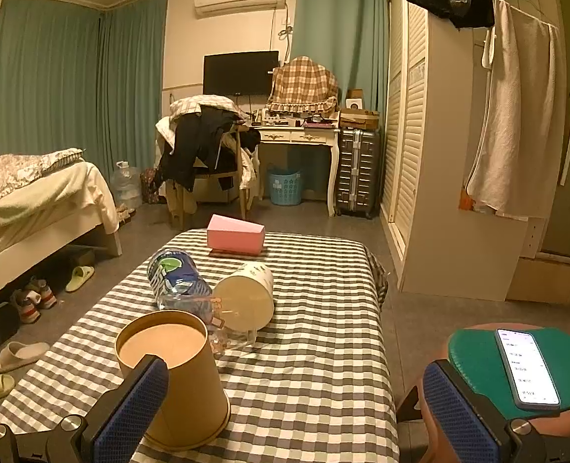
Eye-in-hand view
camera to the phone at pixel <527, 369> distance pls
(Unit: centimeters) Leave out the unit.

28.7

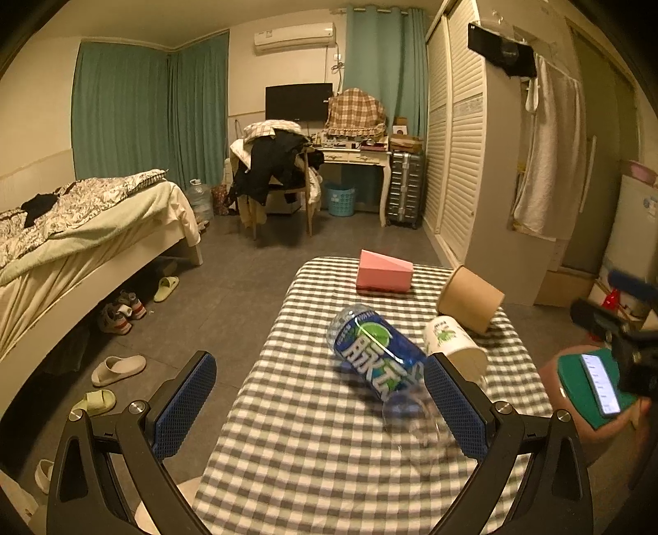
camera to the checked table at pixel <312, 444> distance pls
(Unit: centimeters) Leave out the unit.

20.3

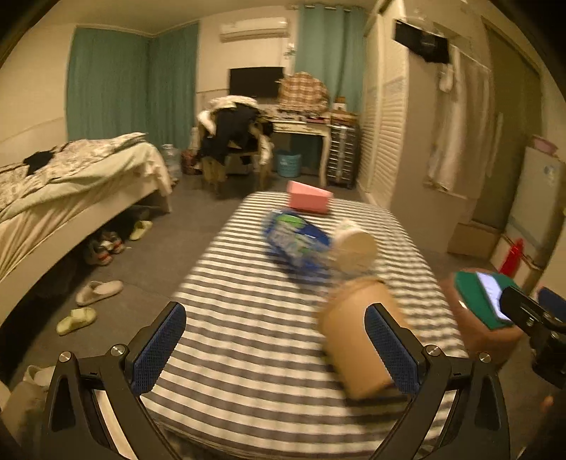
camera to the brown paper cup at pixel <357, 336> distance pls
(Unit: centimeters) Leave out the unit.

15.0

